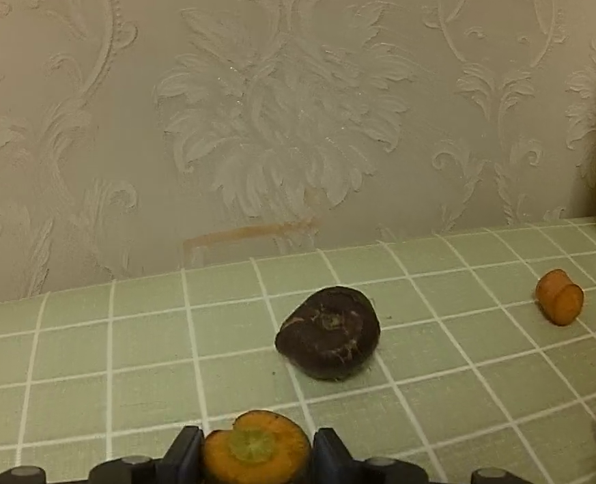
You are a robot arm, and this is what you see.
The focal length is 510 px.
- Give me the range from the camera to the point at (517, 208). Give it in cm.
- The depth is 33.9 cm.
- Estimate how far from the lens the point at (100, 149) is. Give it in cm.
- 25.2 cm or so.
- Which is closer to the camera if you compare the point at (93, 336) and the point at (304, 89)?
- It's the point at (93, 336).
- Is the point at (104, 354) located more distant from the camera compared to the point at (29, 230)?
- No
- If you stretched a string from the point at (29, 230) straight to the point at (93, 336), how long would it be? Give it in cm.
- Close to 8.4 cm.
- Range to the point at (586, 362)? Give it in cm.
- Maybe 20.4 cm.
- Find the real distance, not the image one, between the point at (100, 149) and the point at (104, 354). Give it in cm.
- Around 10.9 cm.
